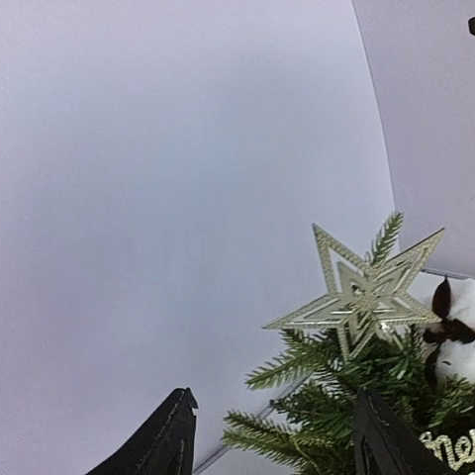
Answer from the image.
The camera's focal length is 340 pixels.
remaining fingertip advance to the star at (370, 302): 6 cm.
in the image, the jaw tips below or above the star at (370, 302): Below.
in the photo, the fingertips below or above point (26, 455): Above.
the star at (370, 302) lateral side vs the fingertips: Right.
